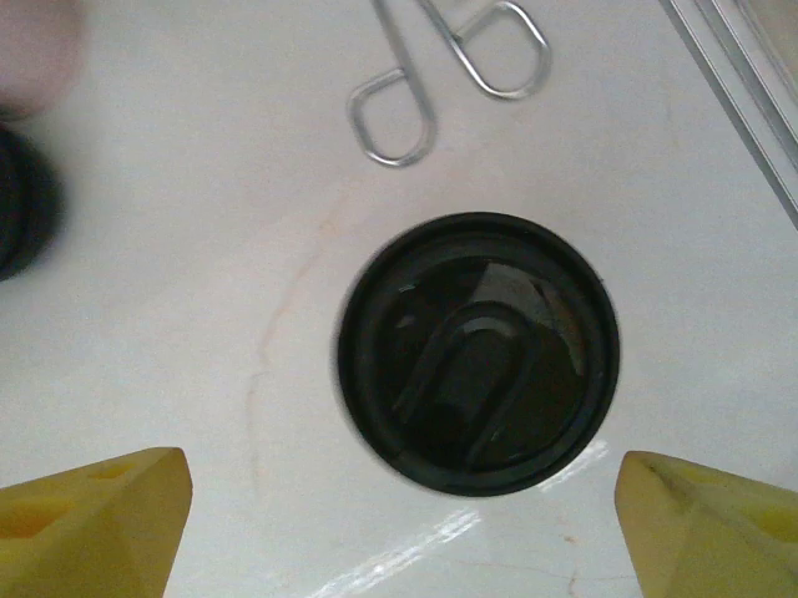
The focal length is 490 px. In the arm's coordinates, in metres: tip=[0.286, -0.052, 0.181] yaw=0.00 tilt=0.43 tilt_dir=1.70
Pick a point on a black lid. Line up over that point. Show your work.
Black lid: at (476, 355)
Going straight down, the gripper lands at: (412, 407)
Error right in the image ≈ 0.018 m
Error up in the image ≈ 0.016 m
Image right, in the arm's axes = (cos(yaw), sin(yaw)) = (cos(0.00), sin(0.00)) = (1.000, 0.000)
Image up, in the arm's axes = (-sin(yaw), cos(yaw)) = (0.000, 1.000)
Move = error right × image right + error up × image up = 0.018 × (1.000, 0.000) + 0.016 × (0.000, 1.000) = (0.018, 0.016) m
Goal = tip + move = (0.286, -0.052) + (0.018, 0.016) = (0.304, -0.036) m
Distance to move = √(0.018² + 0.016²) = 0.024 m
Lined up to begin with (within 0.02 m)? 0.024 ≥ 0.02, so no
